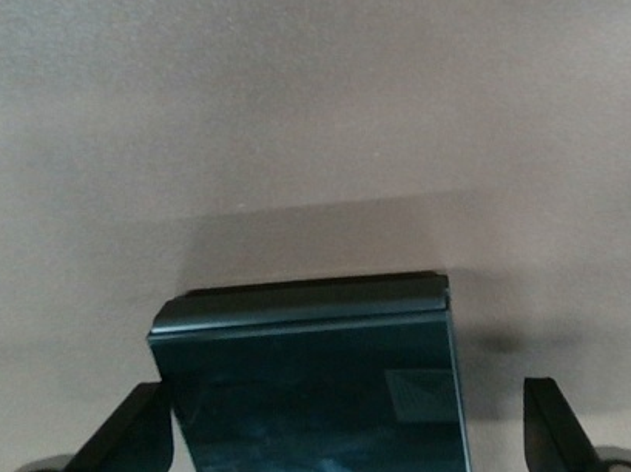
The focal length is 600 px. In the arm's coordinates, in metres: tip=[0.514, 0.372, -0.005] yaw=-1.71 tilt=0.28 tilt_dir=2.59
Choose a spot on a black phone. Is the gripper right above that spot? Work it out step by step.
Black phone: at (315, 418)
Where the gripper would land: (348, 390)
Offset right in the image ≈ -0.004 m
Offset up in the image ≈ 0.011 m (measured parallel to the ground, though from here the point appears below the landing spot)
Image right, in the arm's axes = (cos(yaw), sin(yaw)) = (cos(-1.71), sin(-1.71)) = (-0.139, -0.990)
Image up, in the arm's axes = (-sin(yaw), cos(yaw)) = (0.990, -0.139)
Move = offset right × image right + offset up × image up = -0.004 × (-0.139, -0.990) + 0.011 × (0.990, -0.139) = (0.011, 0.002) m
Target = tip + move = (0.514, 0.372) + (0.011, 0.002) = (0.525, 0.374) m
Length of the move = √(0.011² + 0.002²) = 0.011 m
Lined up (within 0.02 m)? 0.011 < 0.02, so yes
